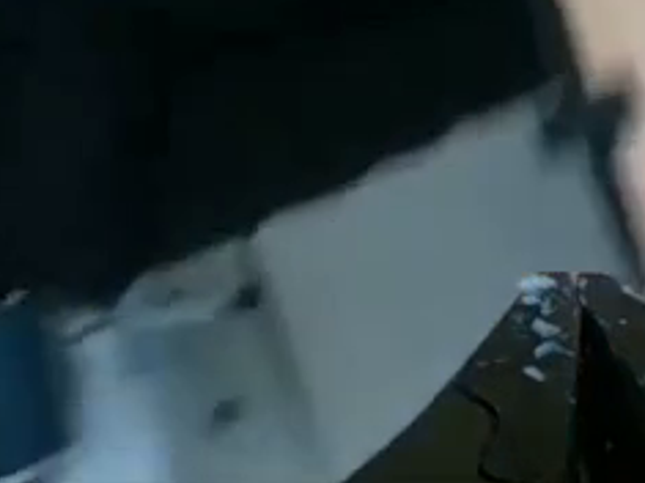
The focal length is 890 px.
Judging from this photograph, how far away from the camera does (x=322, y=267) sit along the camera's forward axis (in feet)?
6.892

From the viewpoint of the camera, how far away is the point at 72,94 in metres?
0.644

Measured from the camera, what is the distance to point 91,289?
0.681m

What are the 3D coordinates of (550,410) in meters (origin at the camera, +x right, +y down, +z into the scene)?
(0.018, 0.013, 0.069)

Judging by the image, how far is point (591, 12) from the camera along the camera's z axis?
382 mm

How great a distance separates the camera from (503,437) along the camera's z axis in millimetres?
64

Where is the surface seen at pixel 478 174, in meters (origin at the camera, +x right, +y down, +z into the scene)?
(0.300, -0.127, 1.655)

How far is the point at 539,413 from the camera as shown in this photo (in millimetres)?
68

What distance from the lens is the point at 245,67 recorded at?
0.691 m

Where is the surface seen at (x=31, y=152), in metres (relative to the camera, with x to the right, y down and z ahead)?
(-0.193, -0.063, 0.642)

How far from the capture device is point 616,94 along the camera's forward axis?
1.259ft

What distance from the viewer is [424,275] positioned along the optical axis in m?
1.851
